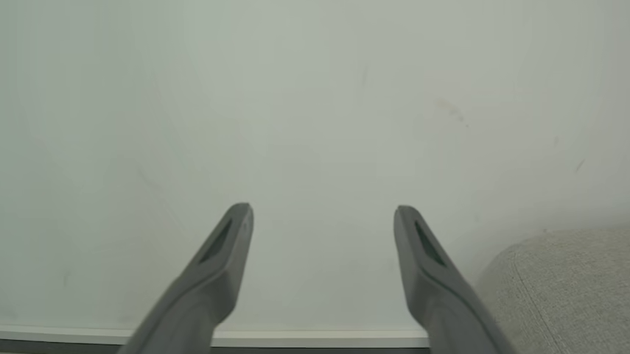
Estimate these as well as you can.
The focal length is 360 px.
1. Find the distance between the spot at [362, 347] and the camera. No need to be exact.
59 centimetres
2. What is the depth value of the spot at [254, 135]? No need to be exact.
48 centimetres
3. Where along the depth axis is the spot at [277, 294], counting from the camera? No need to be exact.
58 centimetres
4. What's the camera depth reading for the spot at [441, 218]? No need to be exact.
49 centimetres
